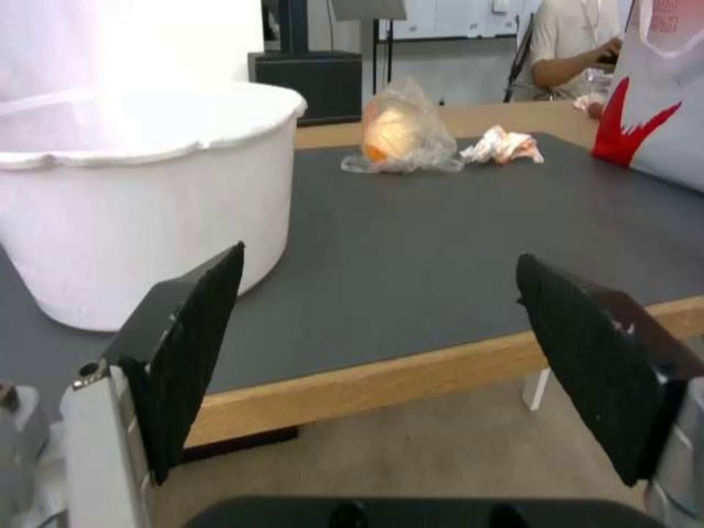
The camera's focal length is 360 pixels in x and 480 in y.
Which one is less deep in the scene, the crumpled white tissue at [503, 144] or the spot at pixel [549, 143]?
the crumpled white tissue at [503, 144]
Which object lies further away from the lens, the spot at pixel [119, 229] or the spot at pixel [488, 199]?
the spot at pixel [488, 199]
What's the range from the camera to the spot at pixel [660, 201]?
approx. 393 millimeters
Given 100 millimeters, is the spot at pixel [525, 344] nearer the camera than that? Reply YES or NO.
NO
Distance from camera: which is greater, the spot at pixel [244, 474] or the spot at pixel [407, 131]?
the spot at pixel [244, 474]
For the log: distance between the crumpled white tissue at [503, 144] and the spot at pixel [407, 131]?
approx. 150 millimeters
